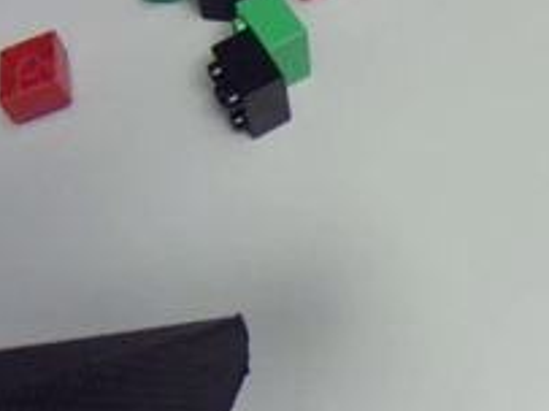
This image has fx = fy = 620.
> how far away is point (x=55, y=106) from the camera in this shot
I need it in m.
0.278
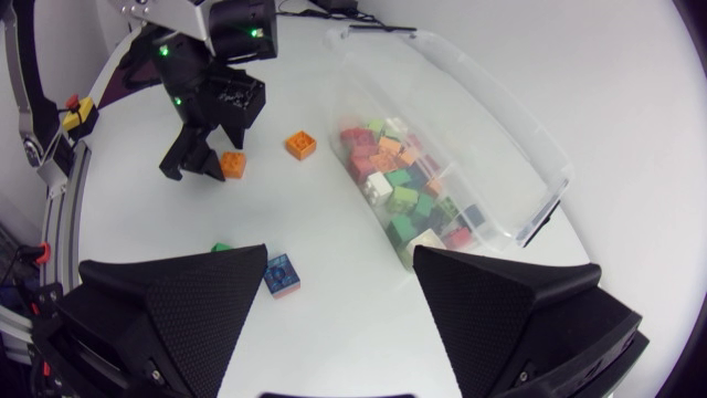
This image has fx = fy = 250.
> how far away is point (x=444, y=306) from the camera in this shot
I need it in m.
0.080
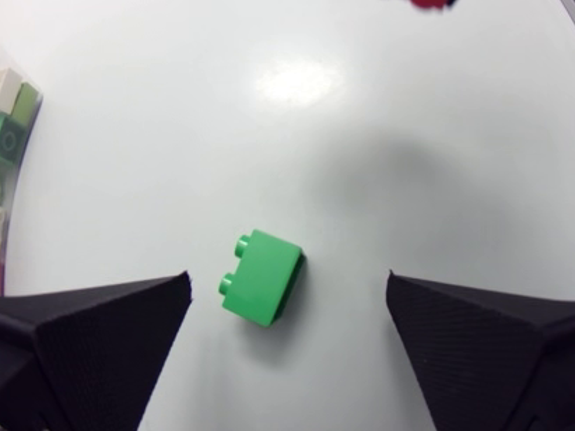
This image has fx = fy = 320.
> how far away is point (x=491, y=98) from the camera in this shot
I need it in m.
0.147
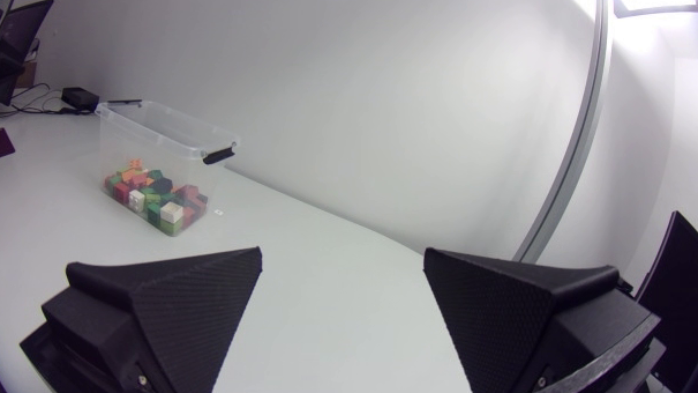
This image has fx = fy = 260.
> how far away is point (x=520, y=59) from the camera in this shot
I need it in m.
0.642
